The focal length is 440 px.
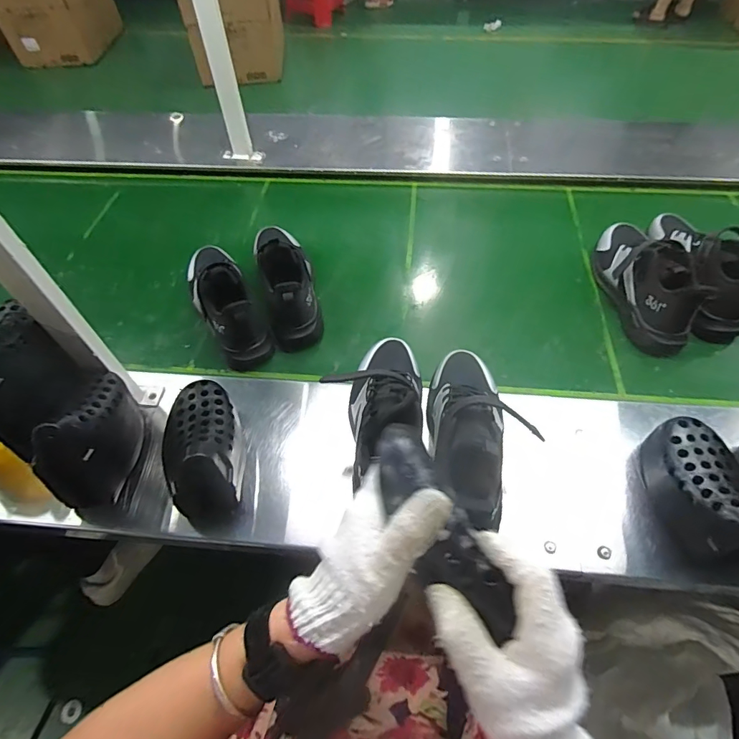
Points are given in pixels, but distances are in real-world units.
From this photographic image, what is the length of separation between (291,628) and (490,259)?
27.91 inches

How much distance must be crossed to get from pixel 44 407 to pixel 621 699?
88.2cm

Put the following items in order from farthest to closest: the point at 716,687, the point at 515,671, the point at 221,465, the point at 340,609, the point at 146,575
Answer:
the point at 146,575
the point at 716,687
the point at 221,465
the point at 340,609
the point at 515,671

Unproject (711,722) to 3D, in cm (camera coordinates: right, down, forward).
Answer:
(45.7, 47.2, 57.5)

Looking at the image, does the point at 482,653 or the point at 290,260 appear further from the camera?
the point at 290,260

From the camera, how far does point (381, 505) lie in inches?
12.35

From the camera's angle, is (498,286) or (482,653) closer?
(482,653)

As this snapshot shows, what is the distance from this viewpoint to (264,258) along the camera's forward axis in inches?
25.79

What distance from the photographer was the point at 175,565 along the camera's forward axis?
1.191 meters

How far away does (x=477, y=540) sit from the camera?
29.8 centimetres

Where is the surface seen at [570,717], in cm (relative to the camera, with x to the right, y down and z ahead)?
(12.0, 20.8, 25.8)

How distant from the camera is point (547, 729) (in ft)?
0.827

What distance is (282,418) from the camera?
61.0 centimetres

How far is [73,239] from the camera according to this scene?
87.3cm

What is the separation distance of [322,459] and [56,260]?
26.00 inches

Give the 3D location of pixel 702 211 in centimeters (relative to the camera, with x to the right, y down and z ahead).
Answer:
(67.2, -31.8, 88.6)

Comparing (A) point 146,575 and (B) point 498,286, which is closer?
(B) point 498,286

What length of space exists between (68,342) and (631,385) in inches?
30.64

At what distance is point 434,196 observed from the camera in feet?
3.080

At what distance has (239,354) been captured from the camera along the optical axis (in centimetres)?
68.0

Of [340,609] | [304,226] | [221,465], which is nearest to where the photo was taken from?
[340,609]

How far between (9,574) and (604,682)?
1376mm

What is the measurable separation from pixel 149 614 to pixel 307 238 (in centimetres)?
106.3
